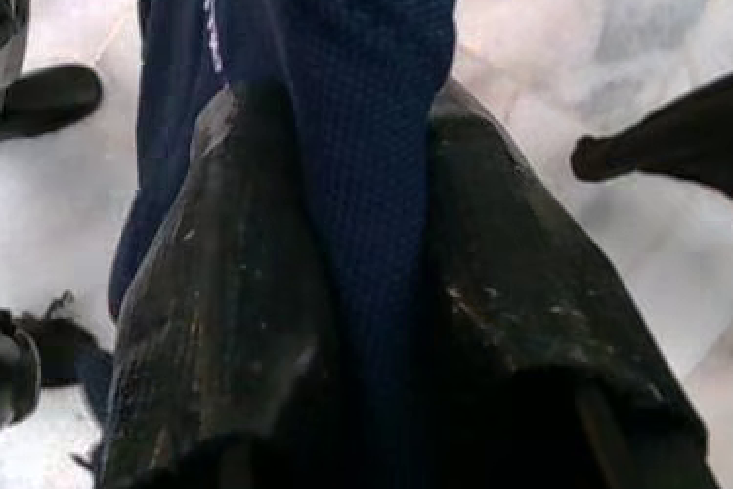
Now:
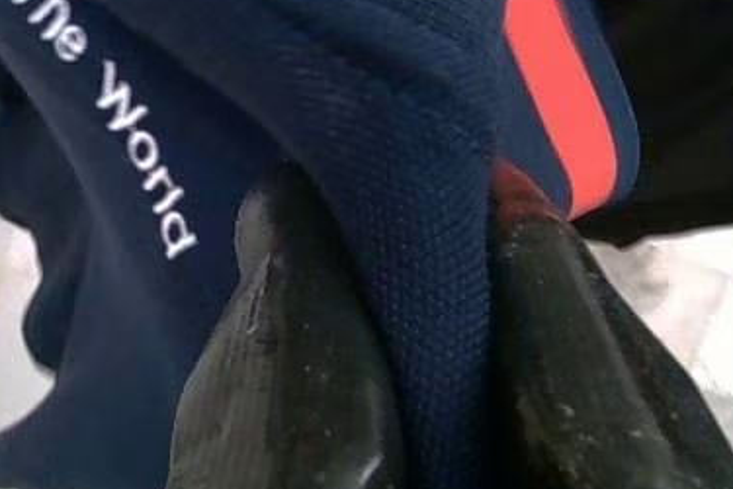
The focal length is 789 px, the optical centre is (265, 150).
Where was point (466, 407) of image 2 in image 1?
on the gripper
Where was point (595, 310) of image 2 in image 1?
on the gripper
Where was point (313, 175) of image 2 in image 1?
on the gripper
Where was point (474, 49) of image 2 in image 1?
on the gripper
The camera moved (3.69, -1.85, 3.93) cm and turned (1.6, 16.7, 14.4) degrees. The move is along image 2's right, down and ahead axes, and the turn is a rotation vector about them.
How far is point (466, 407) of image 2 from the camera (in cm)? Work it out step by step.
In image 1: it moves with the camera, so can't triangulate
Depth ≈ 6.2 cm
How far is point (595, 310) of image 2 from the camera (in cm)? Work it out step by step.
In image 1: it moves with the camera, so can't triangulate
Depth ≈ 6.1 cm
